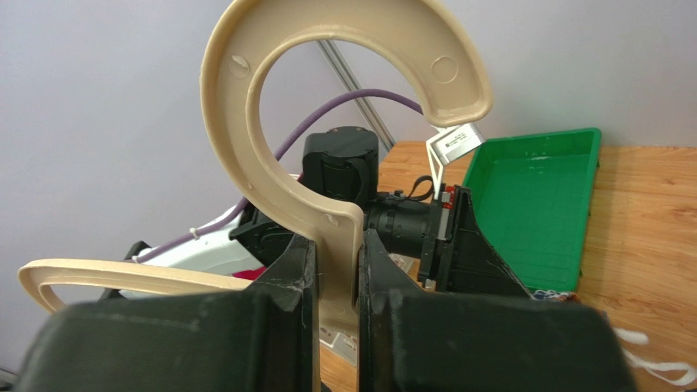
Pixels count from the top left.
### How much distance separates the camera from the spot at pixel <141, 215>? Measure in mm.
Depth: 771 millimeters.

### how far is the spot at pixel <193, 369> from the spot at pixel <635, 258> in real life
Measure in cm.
Estimated: 71.2 centimeters.

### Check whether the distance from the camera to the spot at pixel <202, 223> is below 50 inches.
Yes.

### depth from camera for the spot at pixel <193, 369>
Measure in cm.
I'd estimate 3.0 centimeters.

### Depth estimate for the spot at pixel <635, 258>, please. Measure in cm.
Its depth is about 55.1 centimeters.

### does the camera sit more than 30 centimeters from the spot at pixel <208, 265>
Yes.

